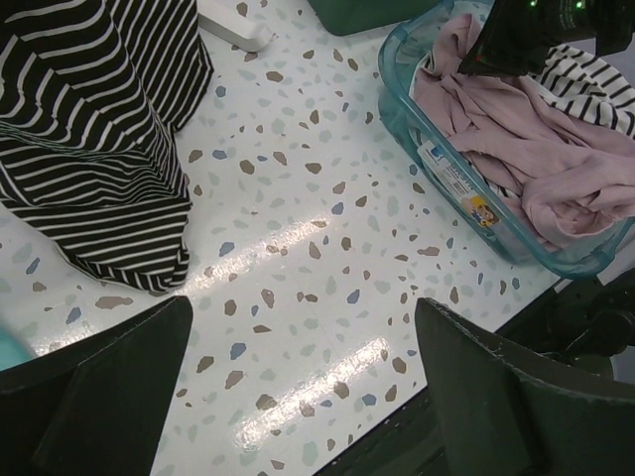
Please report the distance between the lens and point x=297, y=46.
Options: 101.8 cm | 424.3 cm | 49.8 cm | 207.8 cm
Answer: 49.8 cm
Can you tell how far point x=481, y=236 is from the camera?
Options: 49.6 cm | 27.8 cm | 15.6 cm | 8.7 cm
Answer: 49.6 cm
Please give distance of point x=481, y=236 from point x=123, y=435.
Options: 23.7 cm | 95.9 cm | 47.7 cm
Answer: 47.7 cm
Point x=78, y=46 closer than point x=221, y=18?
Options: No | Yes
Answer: Yes
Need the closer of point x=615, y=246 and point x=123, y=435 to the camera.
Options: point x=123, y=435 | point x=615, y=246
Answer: point x=123, y=435
